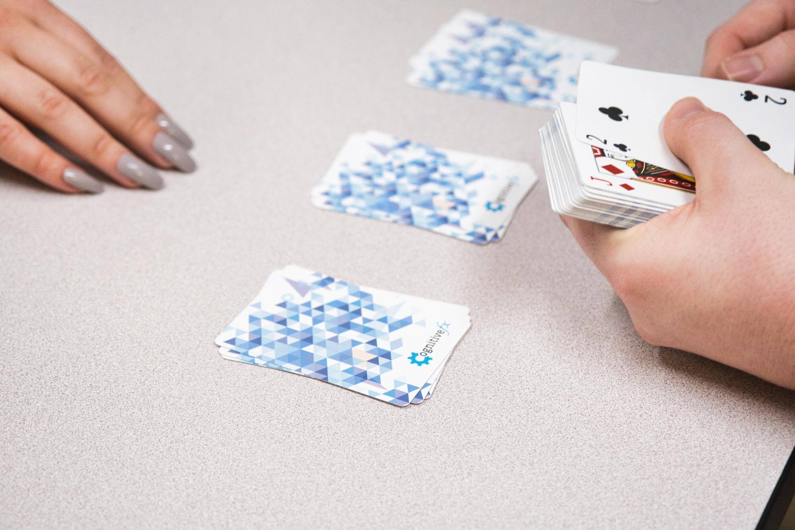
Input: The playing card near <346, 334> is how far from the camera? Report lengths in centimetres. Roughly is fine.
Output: About 38 centimetres
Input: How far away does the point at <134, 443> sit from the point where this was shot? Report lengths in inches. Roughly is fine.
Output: About 14 inches
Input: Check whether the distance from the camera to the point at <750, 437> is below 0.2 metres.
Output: No
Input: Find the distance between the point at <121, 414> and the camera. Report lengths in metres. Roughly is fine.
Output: About 0.36 metres
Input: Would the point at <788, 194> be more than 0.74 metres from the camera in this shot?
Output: No
